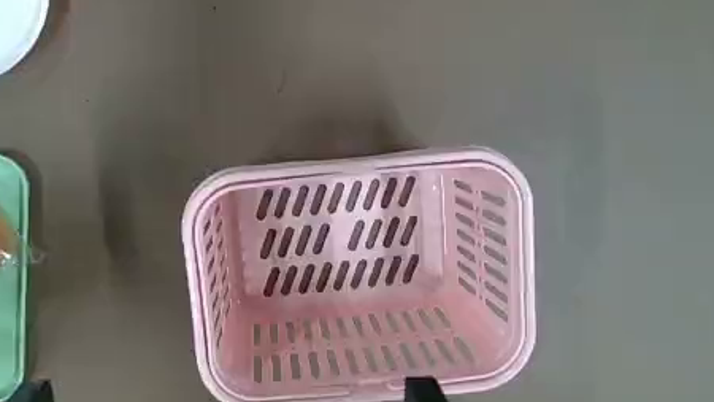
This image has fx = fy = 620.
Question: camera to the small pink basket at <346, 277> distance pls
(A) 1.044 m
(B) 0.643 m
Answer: (B)

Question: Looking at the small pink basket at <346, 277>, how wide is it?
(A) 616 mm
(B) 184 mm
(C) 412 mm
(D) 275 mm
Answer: (D)

